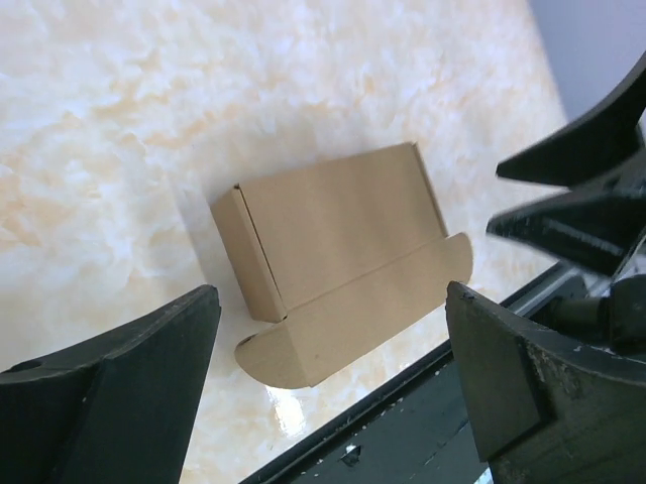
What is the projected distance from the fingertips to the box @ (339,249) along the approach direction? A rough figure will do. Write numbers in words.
Ninety-eight millimetres

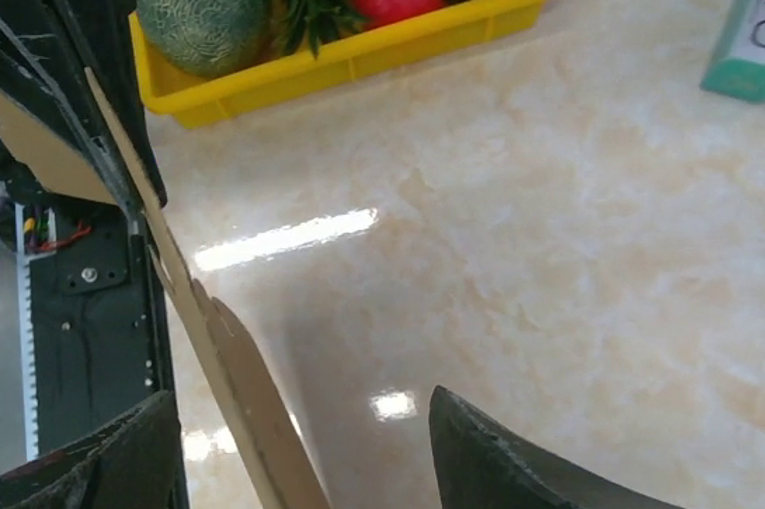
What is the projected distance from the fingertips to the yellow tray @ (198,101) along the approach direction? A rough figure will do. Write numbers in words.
Three hundred seventy-nine millimetres

